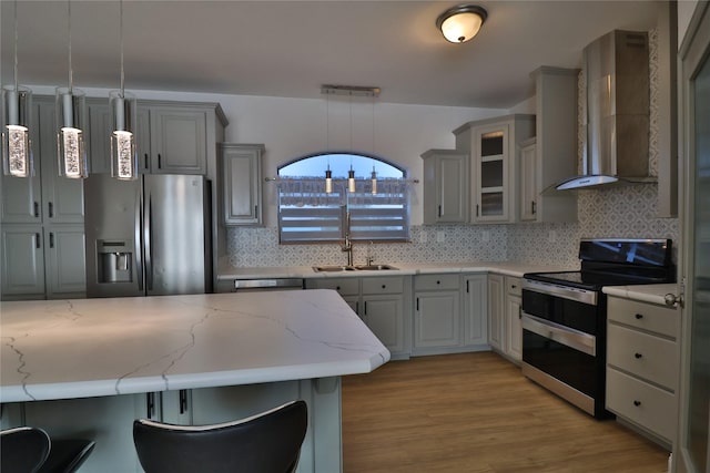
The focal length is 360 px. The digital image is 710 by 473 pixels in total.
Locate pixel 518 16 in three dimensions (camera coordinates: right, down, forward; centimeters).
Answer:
(106, -143, 236)

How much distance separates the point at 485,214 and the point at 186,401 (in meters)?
3.28

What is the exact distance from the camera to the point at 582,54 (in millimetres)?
2848

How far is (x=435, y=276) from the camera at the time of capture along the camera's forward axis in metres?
3.62

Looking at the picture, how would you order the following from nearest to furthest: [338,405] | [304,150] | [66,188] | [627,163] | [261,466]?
[261,466] → [338,405] → [627,163] → [66,188] → [304,150]

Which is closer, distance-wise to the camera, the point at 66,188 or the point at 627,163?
the point at 627,163

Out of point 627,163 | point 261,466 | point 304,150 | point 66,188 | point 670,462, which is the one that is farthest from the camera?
point 304,150

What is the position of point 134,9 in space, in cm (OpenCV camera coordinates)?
(-136, -141, 226)

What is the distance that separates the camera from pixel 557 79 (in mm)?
3156

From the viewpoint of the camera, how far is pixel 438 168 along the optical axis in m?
3.89

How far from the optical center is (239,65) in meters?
3.07

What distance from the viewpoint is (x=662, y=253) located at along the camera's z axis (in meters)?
2.46

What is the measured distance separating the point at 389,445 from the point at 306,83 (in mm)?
3074

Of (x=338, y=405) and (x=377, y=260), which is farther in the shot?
(x=377, y=260)

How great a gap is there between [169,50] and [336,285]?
2332 millimetres

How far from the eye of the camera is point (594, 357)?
2373mm

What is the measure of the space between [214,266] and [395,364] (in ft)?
6.24

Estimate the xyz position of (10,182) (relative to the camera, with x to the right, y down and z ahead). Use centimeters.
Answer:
(-284, -45, 301)

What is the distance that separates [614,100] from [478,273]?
183 centimetres

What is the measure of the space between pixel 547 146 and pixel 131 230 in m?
3.55

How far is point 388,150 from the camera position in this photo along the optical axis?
13.4ft

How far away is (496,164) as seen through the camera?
3705mm

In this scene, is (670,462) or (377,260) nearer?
(670,462)
